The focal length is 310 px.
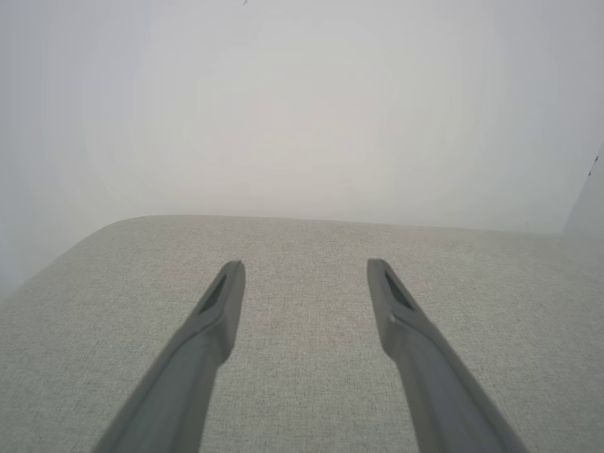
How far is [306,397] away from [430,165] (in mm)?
567

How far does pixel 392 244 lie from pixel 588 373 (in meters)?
0.248

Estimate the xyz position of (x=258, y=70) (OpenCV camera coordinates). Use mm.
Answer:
(-80, -292, 566)

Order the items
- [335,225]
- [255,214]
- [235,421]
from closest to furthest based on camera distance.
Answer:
[235,421] < [335,225] < [255,214]

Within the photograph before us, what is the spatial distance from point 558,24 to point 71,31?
0.886 metres

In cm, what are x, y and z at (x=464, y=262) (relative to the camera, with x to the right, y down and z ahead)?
(21.9, 4.8, 40.8)

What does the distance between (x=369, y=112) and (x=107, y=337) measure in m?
0.557

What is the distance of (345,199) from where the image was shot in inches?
27.25

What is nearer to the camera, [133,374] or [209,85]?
[133,374]

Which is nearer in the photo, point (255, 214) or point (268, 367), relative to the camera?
point (268, 367)

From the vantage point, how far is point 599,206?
2.313 ft

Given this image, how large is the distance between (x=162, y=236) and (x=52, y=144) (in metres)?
0.391

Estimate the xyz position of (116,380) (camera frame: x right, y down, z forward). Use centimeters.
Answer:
(-14.8, 12.3, 25.0)

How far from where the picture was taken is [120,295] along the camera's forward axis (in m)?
0.344

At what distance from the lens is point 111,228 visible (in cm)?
52.1

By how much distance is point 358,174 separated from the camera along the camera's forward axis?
2.188 feet

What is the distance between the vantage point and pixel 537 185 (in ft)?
2.228

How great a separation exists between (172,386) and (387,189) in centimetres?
66.4

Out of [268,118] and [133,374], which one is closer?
[133,374]

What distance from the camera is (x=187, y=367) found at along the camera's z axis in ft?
0.231

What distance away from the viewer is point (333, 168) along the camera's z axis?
0.660 metres

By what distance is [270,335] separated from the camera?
0.291 meters

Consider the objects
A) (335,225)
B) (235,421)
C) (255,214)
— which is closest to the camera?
(235,421)
